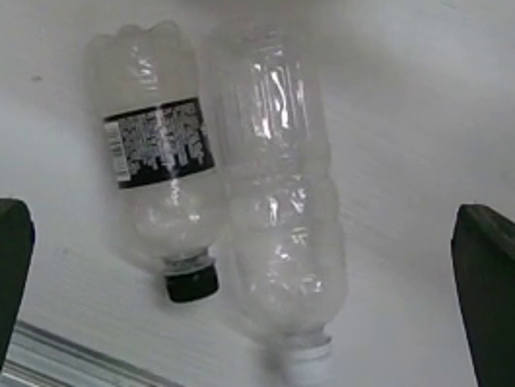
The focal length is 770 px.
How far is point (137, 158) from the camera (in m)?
0.411
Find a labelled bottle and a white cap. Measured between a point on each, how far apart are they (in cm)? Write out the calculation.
Labelled bottle: pixel (144, 69), depth ≈ 41.4 cm
White cap: pixel (304, 360), depth ≈ 43.0 cm
Gap across the image ≈ 18.5 cm
Depth gap = 43.0 − 41.4 = 1.6 cm
Distance = √(gap across the image² + depth gap²) = √(18.5² + 1.6²) = 18.6 cm
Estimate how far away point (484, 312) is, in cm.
12.9
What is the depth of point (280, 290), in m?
0.429
